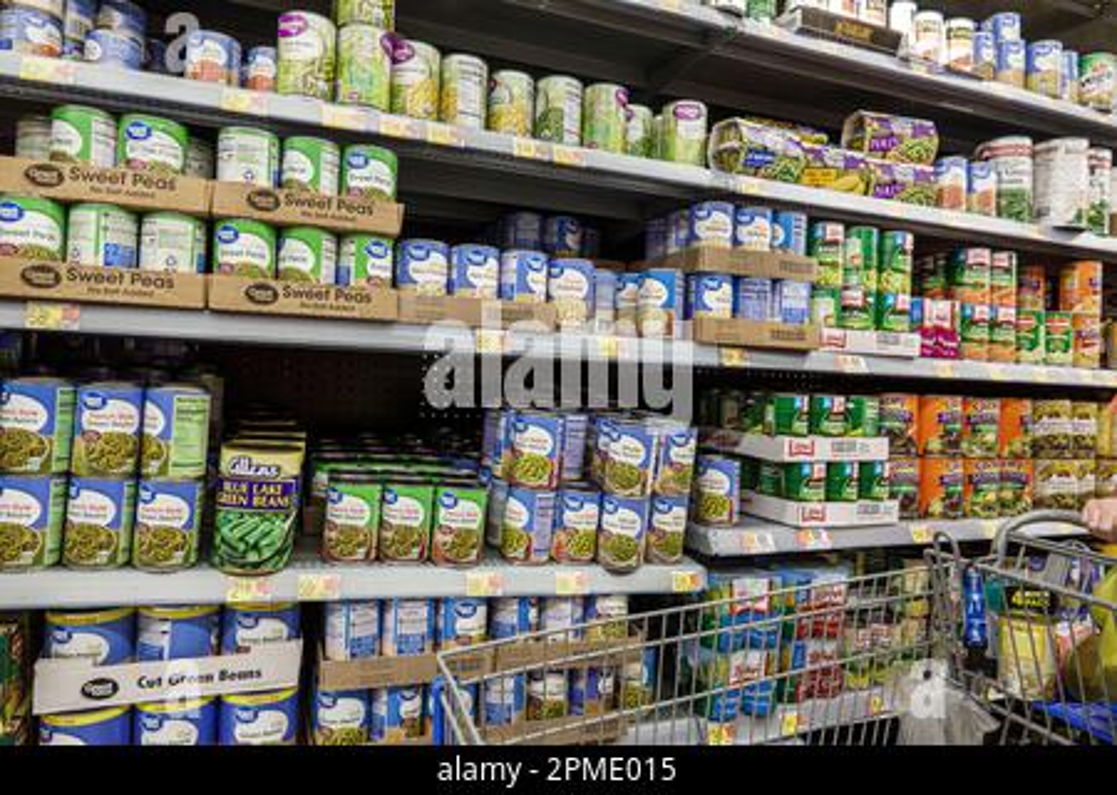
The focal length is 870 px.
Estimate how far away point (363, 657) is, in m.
0.958
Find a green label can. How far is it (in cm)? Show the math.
Location: (351, 517)
Opposite edges: (348, 562), (356, 470)
Size in pixels = sqrt((356 - 348)^2 + (562 - 470)^2) = 92 px
True size ≈ 10.2 cm
Depth = focal length * true size / size in pixels = 870 * 10.2 / 92 = 96.5 cm
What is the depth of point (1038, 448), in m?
1.337
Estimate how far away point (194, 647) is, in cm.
91.9
